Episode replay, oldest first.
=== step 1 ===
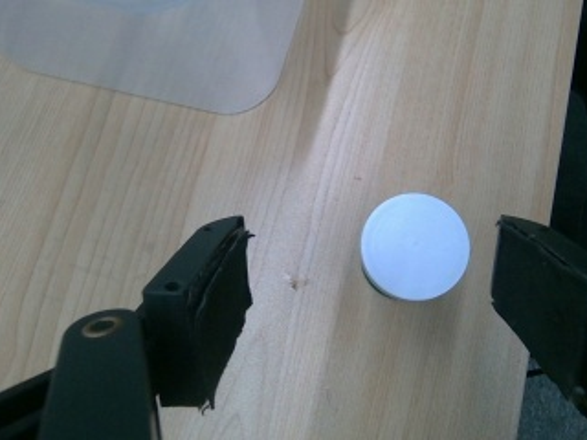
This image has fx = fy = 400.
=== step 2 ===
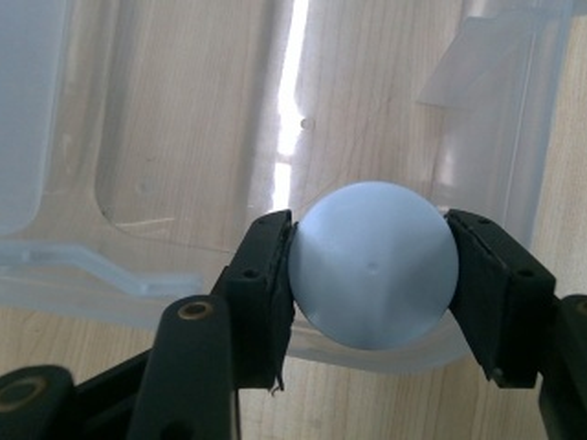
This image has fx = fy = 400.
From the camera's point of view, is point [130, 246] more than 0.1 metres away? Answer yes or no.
Yes.
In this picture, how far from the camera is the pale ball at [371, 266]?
0.077 metres.
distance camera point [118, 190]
0.218 metres.
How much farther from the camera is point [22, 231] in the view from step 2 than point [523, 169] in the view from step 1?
0.031 metres.
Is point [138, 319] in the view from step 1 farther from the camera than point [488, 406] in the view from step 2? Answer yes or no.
No.
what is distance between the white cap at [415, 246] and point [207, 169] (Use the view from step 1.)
0.126 metres.
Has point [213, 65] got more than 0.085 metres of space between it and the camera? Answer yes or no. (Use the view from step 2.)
Yes.
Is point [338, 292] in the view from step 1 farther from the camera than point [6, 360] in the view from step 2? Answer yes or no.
No.
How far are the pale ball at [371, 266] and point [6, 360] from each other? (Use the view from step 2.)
0.239 metres.
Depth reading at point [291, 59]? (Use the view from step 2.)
0.203 metres.
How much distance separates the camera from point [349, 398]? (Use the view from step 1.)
0.187 metres.
